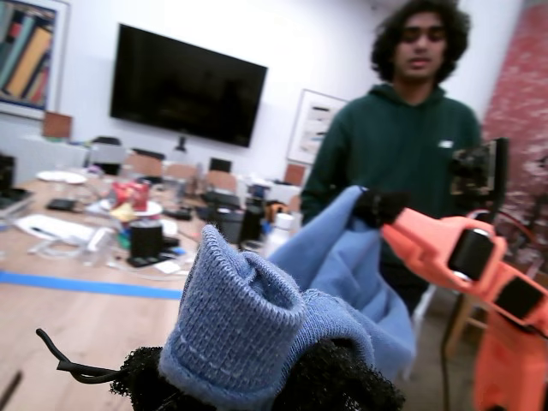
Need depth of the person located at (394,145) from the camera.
38.1 inches
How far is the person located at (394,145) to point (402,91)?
7.2 inches
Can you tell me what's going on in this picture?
A blue piece of fabric is held up between black grippers, one of them on an orange robot arm, while a person with dark curly hair stands behind it in a room with a cluttered table.
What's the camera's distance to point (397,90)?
38.8 inches
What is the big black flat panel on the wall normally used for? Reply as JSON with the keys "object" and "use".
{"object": "wall-mounted screen", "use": "displaying video, presentations or other images"}
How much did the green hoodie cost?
The photo doesn't show what the hoodie cost, so I can't tell.
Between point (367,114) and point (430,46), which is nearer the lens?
point (430,46)
